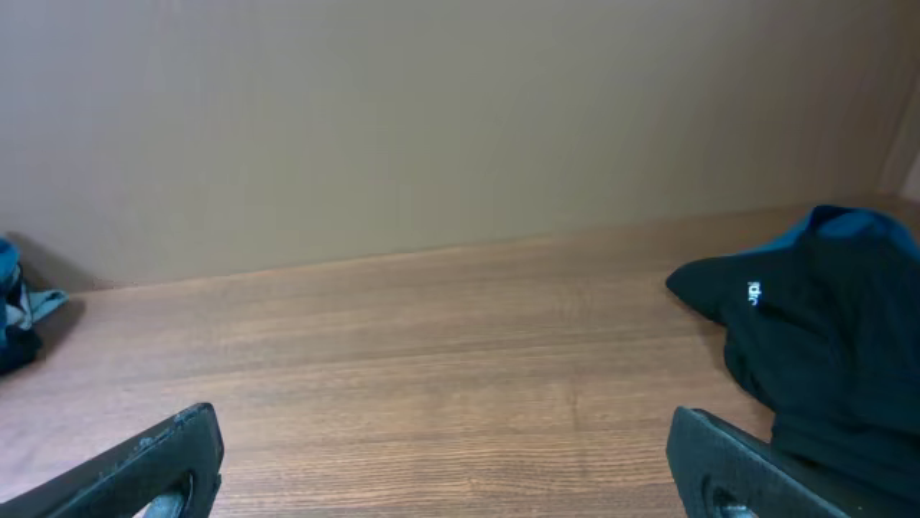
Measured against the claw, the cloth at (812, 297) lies right.
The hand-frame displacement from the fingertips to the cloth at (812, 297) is 0.286 m right, 0.112 m down and 0.255 m forward.
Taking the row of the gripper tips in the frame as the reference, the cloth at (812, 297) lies above it.
